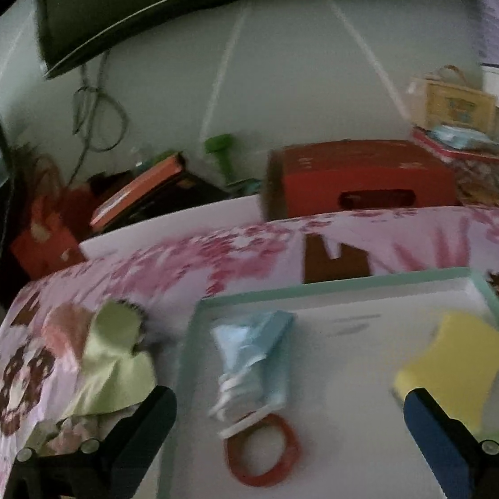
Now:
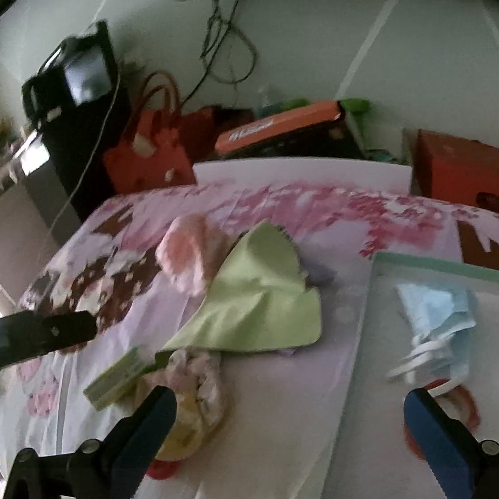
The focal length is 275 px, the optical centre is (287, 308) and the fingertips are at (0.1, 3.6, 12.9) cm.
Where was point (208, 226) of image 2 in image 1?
[76, 311]
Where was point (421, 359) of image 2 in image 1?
[226, 397]
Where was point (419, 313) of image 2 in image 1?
[227, 352]
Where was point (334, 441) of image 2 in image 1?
[158, 480]
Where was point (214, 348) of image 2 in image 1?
[88, 413]
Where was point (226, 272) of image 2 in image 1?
[86, 351]
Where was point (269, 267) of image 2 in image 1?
[110, 341]
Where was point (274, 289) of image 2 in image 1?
[120, 358]
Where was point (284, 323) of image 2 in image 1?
[131, 384]
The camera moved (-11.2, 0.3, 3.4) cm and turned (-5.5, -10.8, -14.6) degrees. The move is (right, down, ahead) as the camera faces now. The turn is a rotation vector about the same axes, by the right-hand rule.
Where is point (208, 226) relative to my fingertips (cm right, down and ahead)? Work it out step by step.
Match in image 1: (76, 311)
Lens distortion: too large to triangulate
Depth ≈ 26.3 cm
Right of the camera ≈ -8.0 cm
Down from the camera ≈ -8.4 cm
Offset = (right, down, depth) - fingertips = (-8.0, -8.4, 26.3) - (0.1, 3.6, 12.9) = (-8.1, -12.0, 13.4) cm
Between the fingers? no
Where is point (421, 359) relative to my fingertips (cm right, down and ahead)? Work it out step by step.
Match in image 1: (226, 397)
Lens distortion: too large to triangulate
Depth ≈ 16.8 cm
Right of the camera ≈ 9.1 cm
Down from the camera ≈ 3.5 cm
Offset = (right, down, depth) - fingertips = (9.1, 3.5, 16.8) - (0.1, 3.6, 12.9) = (9.0, -0.1, 3.9) cm
Between the fingers? no
